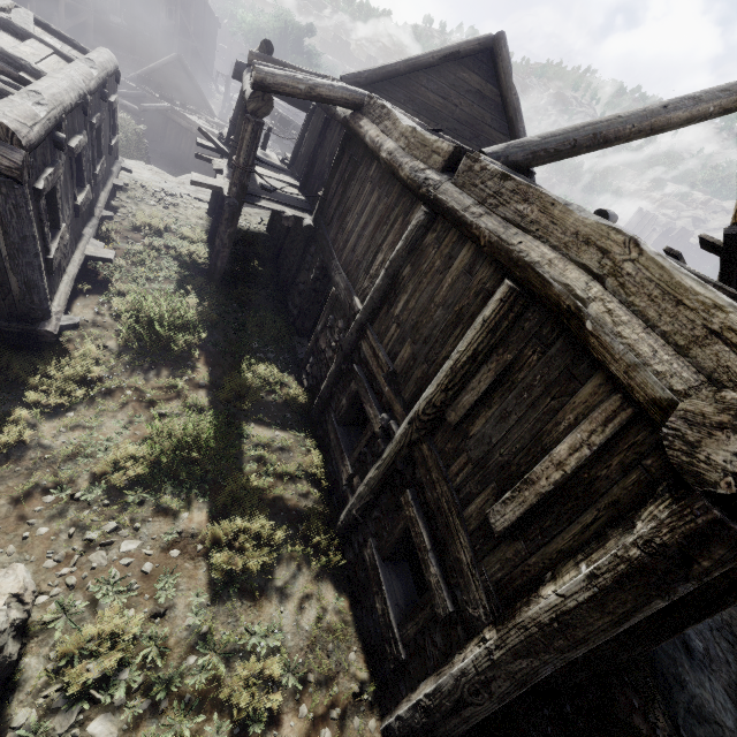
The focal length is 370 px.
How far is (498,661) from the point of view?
3.23m

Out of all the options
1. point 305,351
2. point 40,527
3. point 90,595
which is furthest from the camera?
point 305,351

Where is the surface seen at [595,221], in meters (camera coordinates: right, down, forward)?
(2.00, -1.29, 3.24)

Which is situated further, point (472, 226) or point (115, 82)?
point (115, 82)

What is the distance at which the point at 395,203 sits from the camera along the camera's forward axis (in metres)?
6.46

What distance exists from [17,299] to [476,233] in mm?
7077

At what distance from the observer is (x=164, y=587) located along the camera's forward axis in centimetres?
463

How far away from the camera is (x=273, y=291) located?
1110cm

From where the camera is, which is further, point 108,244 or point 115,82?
point 115,82

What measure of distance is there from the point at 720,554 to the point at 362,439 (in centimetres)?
434

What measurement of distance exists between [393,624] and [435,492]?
1.81 meters

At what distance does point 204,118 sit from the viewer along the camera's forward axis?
3027 centimetres

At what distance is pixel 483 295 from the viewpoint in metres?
4.27

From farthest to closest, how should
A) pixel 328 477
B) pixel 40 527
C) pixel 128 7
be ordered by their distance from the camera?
1. pixel 128 7
2. pixel 328 477
3. pixel 40 527

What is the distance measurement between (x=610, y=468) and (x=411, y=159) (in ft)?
18.0

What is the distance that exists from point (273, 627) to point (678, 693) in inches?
295

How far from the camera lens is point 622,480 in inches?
107

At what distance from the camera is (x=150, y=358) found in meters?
7.28

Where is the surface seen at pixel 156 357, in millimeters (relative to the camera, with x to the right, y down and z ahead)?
(-4295, -221, 7449)

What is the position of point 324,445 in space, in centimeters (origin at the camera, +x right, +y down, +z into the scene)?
(-87, 150, 721)

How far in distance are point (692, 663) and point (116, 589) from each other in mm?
10263

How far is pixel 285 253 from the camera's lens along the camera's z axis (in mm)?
12164
